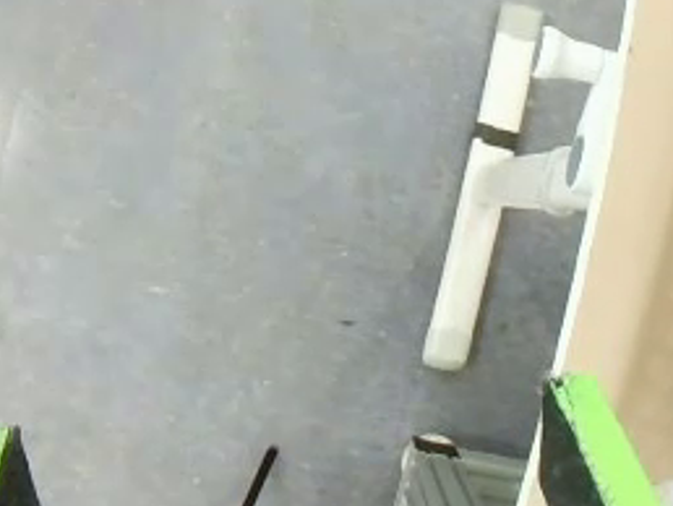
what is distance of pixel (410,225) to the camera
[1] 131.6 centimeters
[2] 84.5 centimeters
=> [1]
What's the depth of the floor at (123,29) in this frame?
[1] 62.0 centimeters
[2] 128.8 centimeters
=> [2]
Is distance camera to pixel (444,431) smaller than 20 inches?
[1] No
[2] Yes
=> [1]
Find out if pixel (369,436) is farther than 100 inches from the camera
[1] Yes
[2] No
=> [2]
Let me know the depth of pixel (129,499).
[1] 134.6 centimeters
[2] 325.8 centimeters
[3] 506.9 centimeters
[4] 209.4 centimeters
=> [1]
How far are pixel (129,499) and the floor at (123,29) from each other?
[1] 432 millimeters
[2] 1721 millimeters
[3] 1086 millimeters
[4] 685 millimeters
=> [4]
